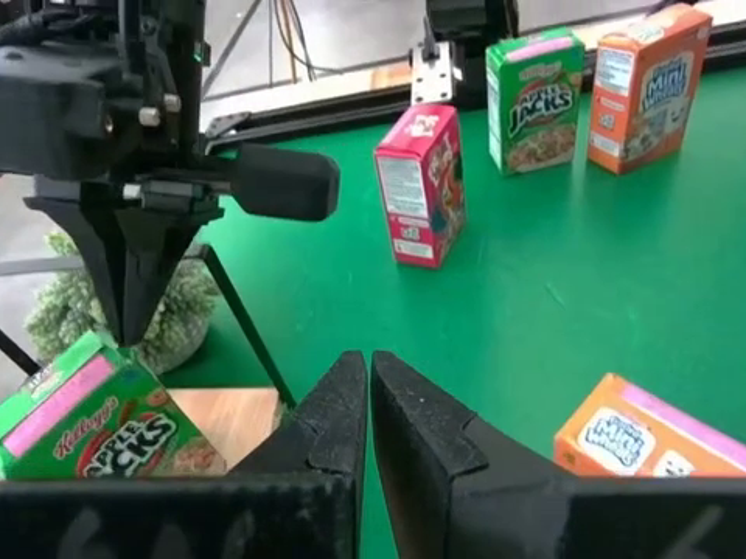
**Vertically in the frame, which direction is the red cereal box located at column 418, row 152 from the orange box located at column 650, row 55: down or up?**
down

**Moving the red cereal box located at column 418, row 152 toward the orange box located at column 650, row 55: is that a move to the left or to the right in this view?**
right

